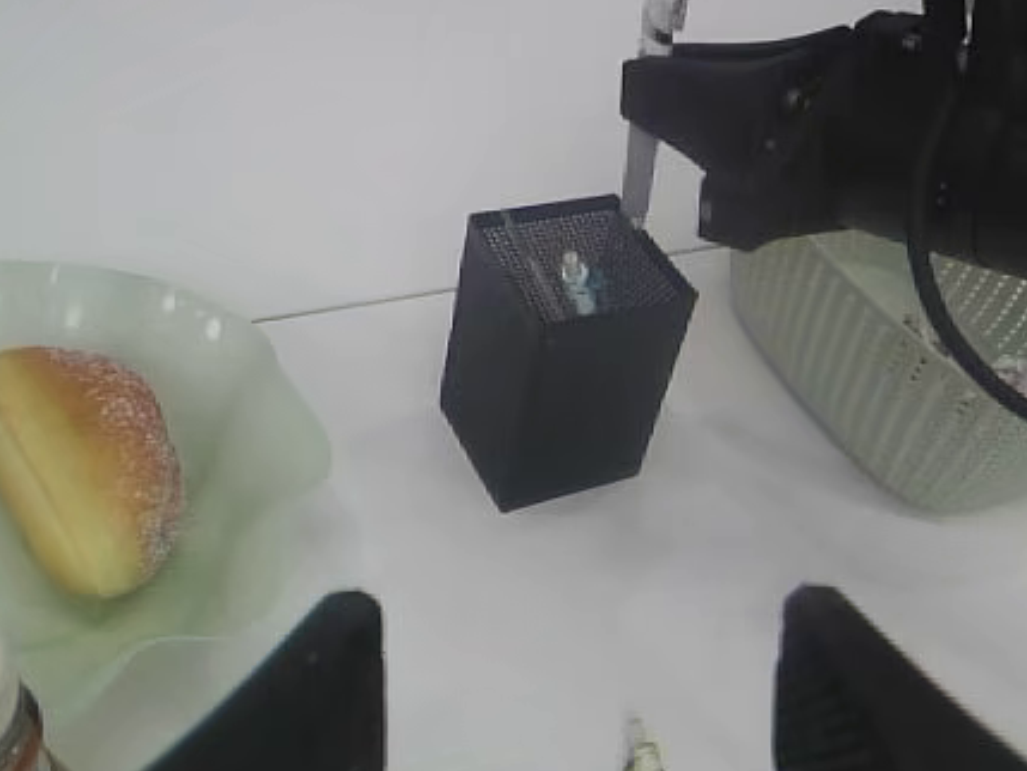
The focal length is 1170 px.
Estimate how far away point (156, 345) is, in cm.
48.7
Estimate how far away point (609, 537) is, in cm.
50.8
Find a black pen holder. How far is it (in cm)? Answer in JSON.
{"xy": [570, 317], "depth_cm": 43.9}
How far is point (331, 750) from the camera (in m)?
0.096
